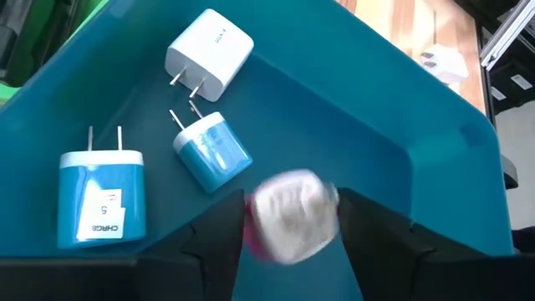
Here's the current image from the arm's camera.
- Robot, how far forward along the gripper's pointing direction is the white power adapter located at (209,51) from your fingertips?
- 73 mm.
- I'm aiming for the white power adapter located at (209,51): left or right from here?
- I'm going with left.
